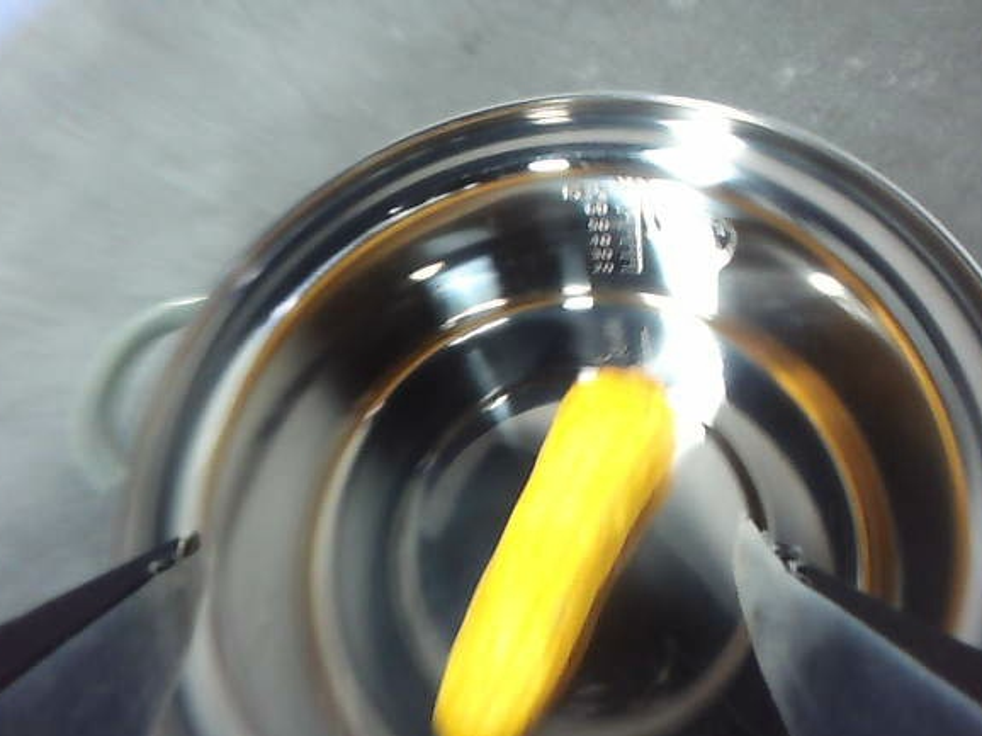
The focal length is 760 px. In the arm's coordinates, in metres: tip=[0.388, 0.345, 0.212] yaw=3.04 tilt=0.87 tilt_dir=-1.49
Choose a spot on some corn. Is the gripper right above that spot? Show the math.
Corn: pixel (602, 468)
Going straight down, the gripper lands at: (542, 653)
Gap right in the picture ≈ 0.021 m
Gap up in the picture ≈ 0.052 m
Picture right, in the arm's axes = (cos(yaw), sin(yaw)) = (cos(3.04), sin(3.04)) = (-0.995, 0.101)
Picture up, in the arm's axes = (-sin(yaw), cos(yaw)) = (-0.101, -0.995)
Move = gap right × picture right + gap up × picture up = 0.021 × (-0.995, 0.101) + 0.052 × (-0.101, -0.995) = (-0.026, -0.050) m
Target = tip + move = (0.388, 0.345) + (-0.026, -0.050) = (0.362, 0.295) m
Length of the move = √((-0.026)² + (-0.050)²) = 0.056 m
Lined up (within 0.02 m)? 0.056 ≥ 0.02, so no
